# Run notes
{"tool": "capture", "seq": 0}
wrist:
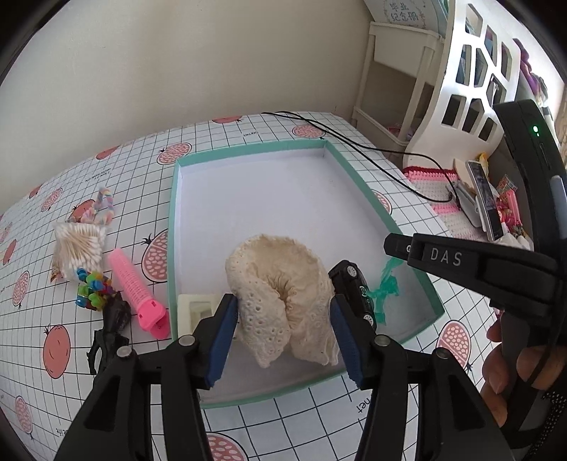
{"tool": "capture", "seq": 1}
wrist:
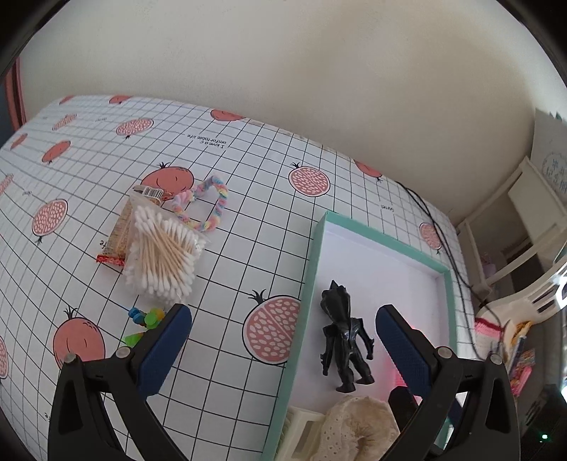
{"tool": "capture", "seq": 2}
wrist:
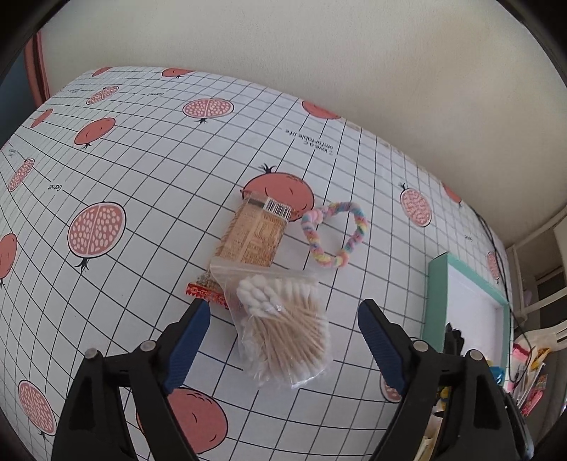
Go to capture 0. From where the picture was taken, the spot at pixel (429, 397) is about 0.049 metres away.
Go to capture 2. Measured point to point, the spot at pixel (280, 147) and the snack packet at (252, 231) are 0.138 metres apart.
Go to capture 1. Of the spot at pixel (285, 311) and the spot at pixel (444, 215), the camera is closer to the spot at pixel (285, 311).
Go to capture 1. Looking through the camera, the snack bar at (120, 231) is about 0.166 metres away.
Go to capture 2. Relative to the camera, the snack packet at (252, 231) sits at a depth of 0.158 metres.
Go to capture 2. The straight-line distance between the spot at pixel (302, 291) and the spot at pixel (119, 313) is 0.142 metres.
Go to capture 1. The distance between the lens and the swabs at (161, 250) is 0.159 metres.
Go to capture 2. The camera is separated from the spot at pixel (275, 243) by 0.158 metres.
